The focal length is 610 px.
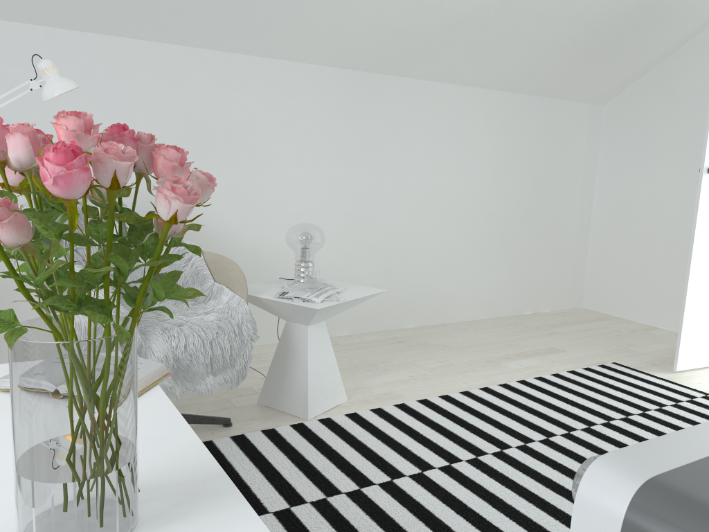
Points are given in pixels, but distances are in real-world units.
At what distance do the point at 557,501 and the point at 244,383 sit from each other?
1546mm

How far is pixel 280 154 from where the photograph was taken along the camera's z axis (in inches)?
137

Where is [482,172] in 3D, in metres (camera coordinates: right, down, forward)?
(0.90, -0.65, 4.28)

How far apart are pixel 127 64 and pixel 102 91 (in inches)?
7.1

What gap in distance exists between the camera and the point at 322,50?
3401 mm

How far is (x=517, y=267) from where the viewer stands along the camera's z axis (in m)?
4.61

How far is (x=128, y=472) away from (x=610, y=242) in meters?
4.61

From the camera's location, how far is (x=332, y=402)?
2.71m

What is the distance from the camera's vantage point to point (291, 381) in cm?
264

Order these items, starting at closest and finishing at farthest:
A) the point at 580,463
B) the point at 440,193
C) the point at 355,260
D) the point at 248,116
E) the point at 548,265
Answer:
the point at 580,463 → the point at 248,116 → the point at 355,260 → the point at 440,193 → the point at 548,265

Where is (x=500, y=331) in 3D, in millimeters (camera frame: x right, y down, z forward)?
(991, 445, 4177)

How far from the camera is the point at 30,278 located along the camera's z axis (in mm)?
857

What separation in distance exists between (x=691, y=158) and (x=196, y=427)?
3.72 meters

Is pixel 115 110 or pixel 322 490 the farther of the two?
pixel 115 110

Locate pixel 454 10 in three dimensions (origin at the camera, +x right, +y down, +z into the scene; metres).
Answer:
(0.54, -1.39, 3.34)

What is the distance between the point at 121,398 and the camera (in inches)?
33.0

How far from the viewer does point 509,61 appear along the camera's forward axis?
12.9 feet

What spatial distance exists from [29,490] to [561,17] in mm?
3717

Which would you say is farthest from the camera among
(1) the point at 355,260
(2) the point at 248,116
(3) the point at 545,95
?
(3) the point at 545,95

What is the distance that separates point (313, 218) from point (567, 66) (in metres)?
2.05

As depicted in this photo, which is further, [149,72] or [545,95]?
[545,95]

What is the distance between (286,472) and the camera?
2127 mm

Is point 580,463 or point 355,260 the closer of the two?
point 580,463
